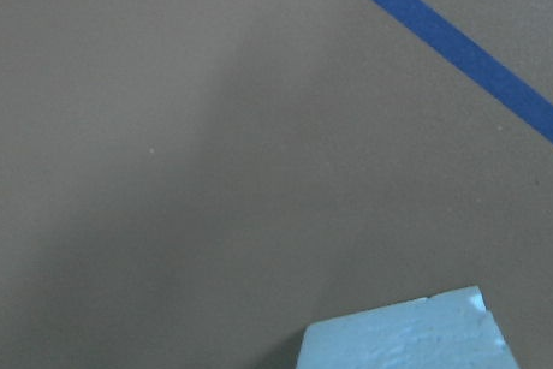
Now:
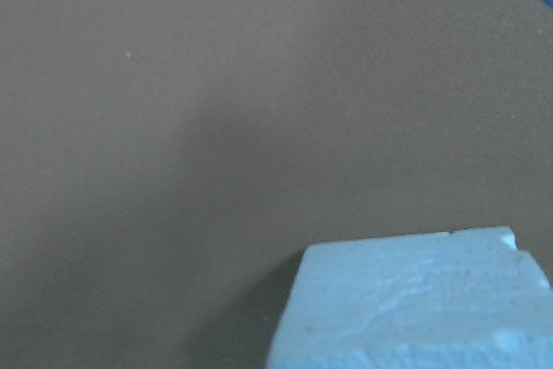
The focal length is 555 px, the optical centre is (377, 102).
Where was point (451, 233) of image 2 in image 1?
[428, 298]
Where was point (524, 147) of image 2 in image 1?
[489, 225]
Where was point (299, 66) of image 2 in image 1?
[298, 159]
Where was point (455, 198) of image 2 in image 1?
[430, 270]
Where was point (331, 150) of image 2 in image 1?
[324, 230]
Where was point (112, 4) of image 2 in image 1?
[140, 108]
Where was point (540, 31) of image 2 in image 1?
[500, 128]
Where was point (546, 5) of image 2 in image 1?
[504, 106]
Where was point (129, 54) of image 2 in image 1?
[154, 150]
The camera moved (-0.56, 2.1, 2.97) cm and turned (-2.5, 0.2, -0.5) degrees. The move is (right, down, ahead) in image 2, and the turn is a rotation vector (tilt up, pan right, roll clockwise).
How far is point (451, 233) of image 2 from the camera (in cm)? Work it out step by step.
Match in image 1: (428, 298)
Lens distortion: small
Without the rotation = (428, 298) rotated by (2.5, -0.2, 0.5) degrees = (424, 272)
Shift in y = 272 - 233 = 39 px
Pixels from centre = 272 - 102 = 170 px
Depth = (focal length * move down - pixels from centre * move ahead) / shift = (555 * 2.1 - 170 * 2.97) / 39 = (1165.5 - 504.9) / 39 = 660.6 / 39 = 16.9 cm
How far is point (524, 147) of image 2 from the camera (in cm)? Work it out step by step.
Match in image 1: (489, 225)
Lens distortion: small
Without the rotation = (489, 225) rotated by (2.5, -0.2, 0.5) degrees = (485, 201)
Shift in y = 201 - 147 = 54 px
Pixels from centre = 201 - 102 = 99 px
Depth = (focal length * move down - pixels from centre * move ahead) / shift = (555 * 2.1 - 99 * 2.97) / 54 = (1165.5 - 294.03) / 54 = 871.47 / 54 = 16.1 cm
